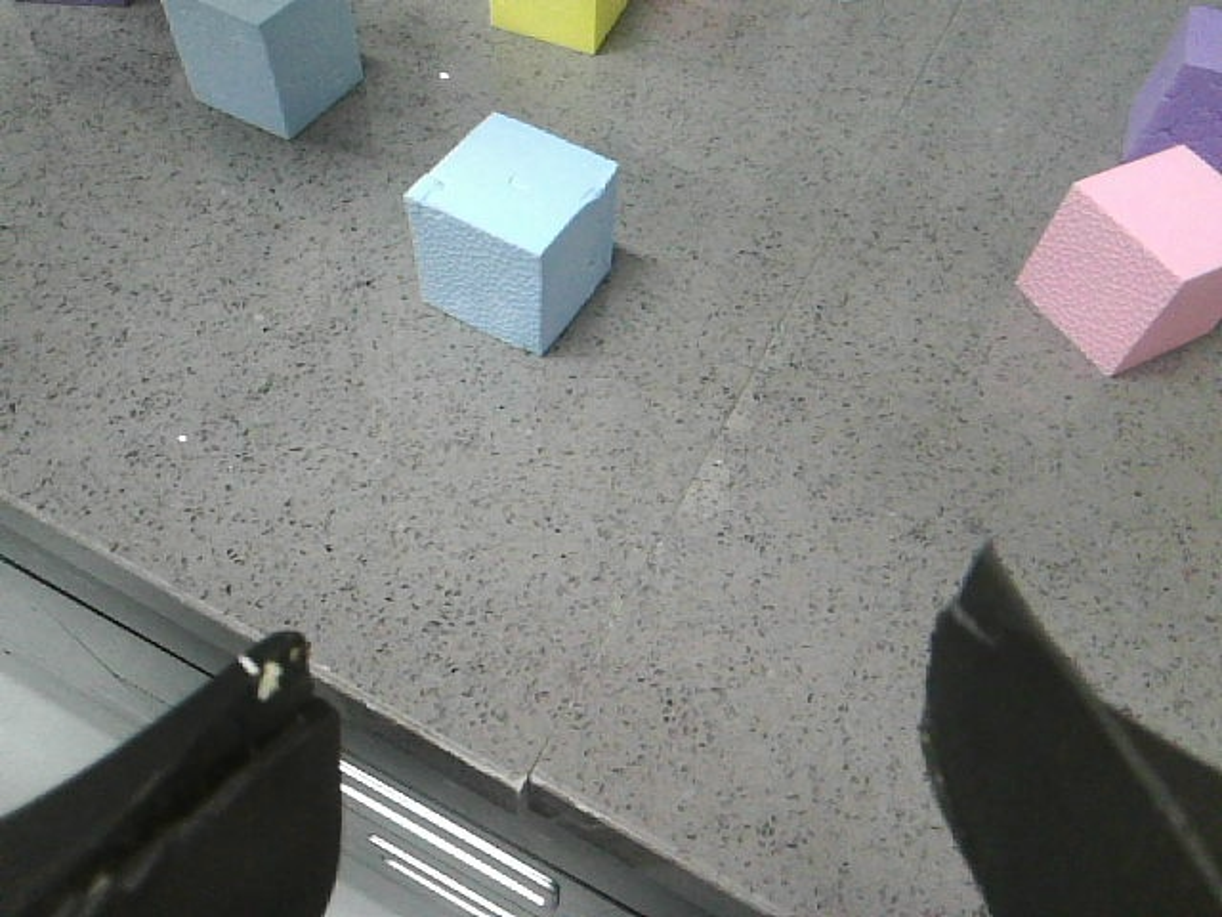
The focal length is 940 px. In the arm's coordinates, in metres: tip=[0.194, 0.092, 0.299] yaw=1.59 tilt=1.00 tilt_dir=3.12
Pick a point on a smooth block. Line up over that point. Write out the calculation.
Smooth block: at (270, 62)
Where the gripper would land: below the picture
Offset right in the picture ~ -0.145 m
Offset up in the picture ~ 0.343 m
Picture right, in the arm's axes = (cos(yaw), sin(yaw)) = (cos(1.59), sin(1.59)) = (-0.019, 1.000)
Picture up, in the arm's axes = (-sin(yaw), cos(yaw)) = (-1.000, -0.019)
Move = offset right * picture right + offset up * picture up = -0.145 * (-0.019, 1.000) + 0.343 * (-1.000, -0.019) = (-0.340, -0.152) m
Target = tip + move = (0.194, 0.092) + (-0.340, -0.152) = (-0.146, -0.060) m
Distance to move = sqrt((-0.340)**2 + (-0.152)**2) = 0.372 m
Lined up before moving (within 0.02 m)? 0.372 >= 0.02, so no
